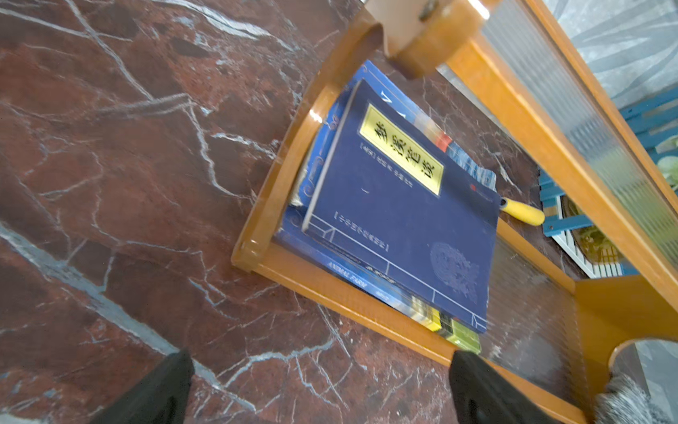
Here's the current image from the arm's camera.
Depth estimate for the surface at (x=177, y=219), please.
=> roughly 16.5 centimetres
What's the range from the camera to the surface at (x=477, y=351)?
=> roughly 24.8 centimetres
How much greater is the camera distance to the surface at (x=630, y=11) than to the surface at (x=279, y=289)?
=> roughly 20.4 centimetres
